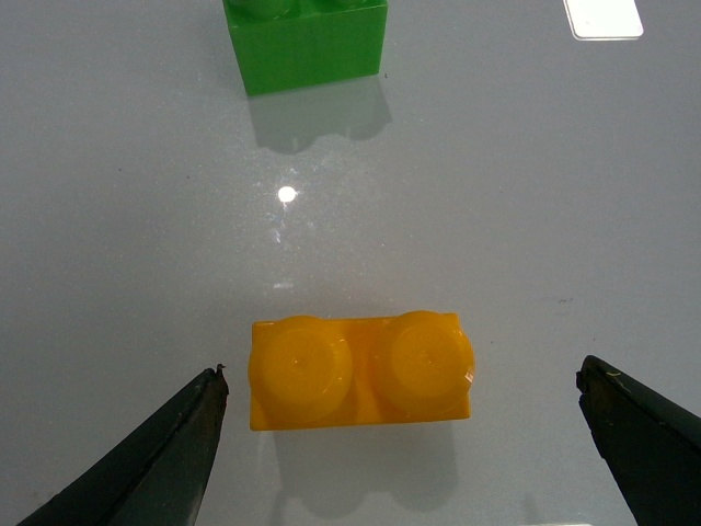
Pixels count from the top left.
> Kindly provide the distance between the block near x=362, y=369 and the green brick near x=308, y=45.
5.6 inches
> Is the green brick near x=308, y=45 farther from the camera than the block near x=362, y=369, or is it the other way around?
the green brick
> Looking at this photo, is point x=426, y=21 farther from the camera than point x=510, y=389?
yes
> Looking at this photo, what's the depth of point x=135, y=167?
7.8 inches
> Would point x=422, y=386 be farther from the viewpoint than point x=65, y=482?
no
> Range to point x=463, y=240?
7.6 inches
